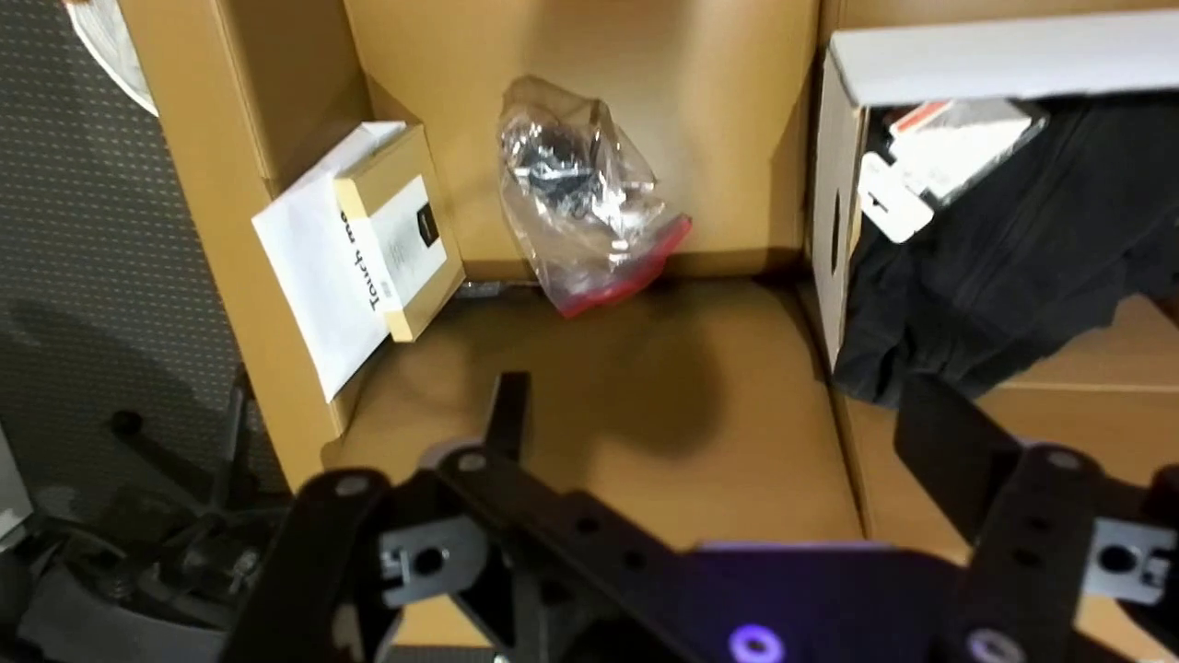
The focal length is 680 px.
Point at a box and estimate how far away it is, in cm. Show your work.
Position in the image: (387, 190)
Endpoints: (376, 152), (428, 322)
Size in pixels = √((428 − 376)² + (322 − 152)²) = 178 px
Physical size ≈ 22.1 cm
Depth = focal length × physical size ÷ size in pixels = 680 × 22.1 ÷ 178 = 84.4 cm
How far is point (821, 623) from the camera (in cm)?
8.3
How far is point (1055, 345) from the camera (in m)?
0.724
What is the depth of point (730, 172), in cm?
87.6
